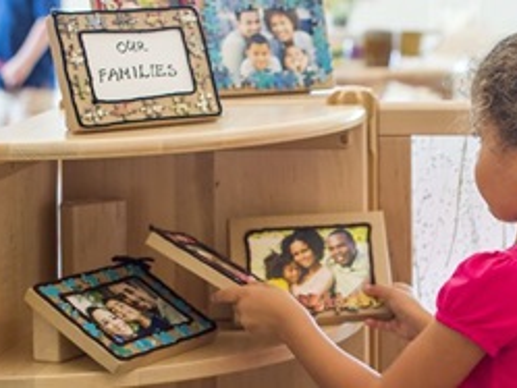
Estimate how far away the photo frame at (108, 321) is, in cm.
220.3
